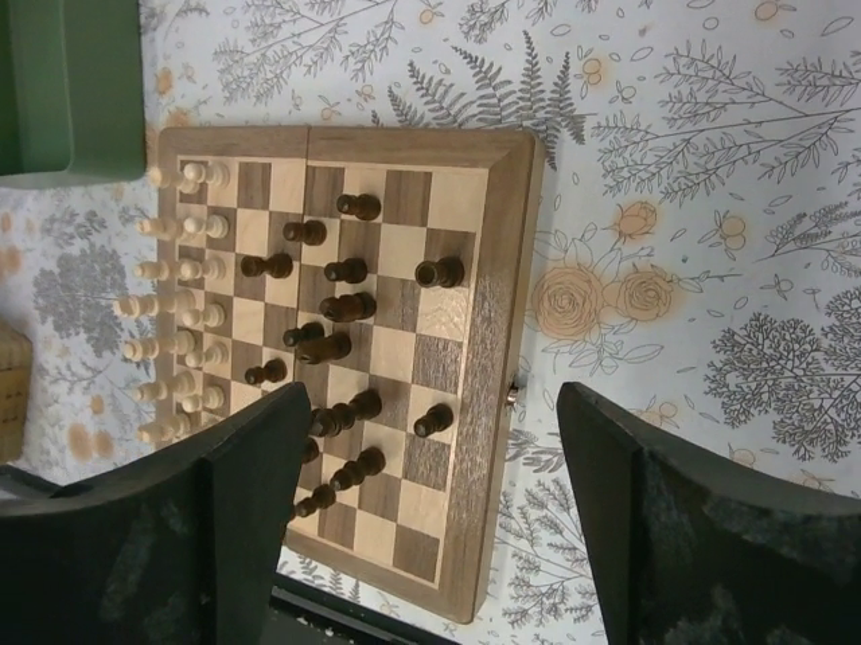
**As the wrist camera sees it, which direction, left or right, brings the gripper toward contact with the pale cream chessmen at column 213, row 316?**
Left

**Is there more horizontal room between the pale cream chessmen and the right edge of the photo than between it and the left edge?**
Yes

